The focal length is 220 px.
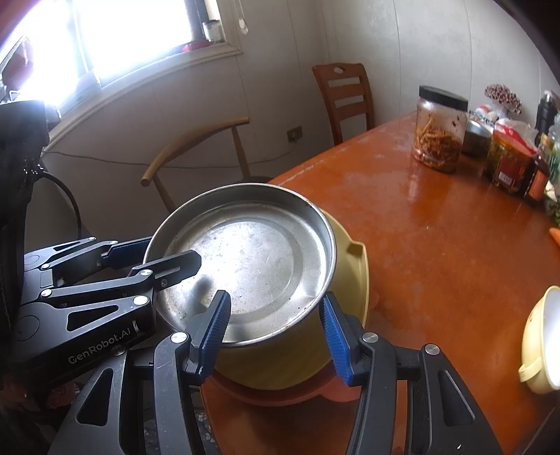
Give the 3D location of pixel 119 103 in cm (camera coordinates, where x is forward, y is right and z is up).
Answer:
(50.4, -56.1, 48.7)

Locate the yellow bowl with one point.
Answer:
(336, 291)

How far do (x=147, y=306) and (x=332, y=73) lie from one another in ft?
3.767

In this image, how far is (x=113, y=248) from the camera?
126 mm

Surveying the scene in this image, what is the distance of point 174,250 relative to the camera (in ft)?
0.547

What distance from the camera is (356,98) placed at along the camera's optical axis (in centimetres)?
98.4

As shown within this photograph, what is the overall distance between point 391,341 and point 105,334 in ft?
0.603

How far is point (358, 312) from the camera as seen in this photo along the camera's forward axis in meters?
0.129

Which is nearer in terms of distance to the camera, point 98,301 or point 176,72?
point 98,301

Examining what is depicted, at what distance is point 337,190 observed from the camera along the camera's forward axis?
0.278 m

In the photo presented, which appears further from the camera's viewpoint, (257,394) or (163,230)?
(163,230)

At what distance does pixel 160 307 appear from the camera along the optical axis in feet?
0.411

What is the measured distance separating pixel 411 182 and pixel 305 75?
109.0 cm

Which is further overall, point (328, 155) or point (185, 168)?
point (185, 168)

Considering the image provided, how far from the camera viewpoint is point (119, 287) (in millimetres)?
83

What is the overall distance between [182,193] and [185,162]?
13.8 cm

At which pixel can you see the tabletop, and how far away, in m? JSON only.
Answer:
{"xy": [438, 245], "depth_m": 0.190}

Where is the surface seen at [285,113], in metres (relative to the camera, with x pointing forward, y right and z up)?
(1.032, 0.048, 0.678)

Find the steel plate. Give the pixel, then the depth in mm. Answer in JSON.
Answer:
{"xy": [245, 266], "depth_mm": 156}

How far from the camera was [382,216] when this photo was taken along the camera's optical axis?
0.765ft
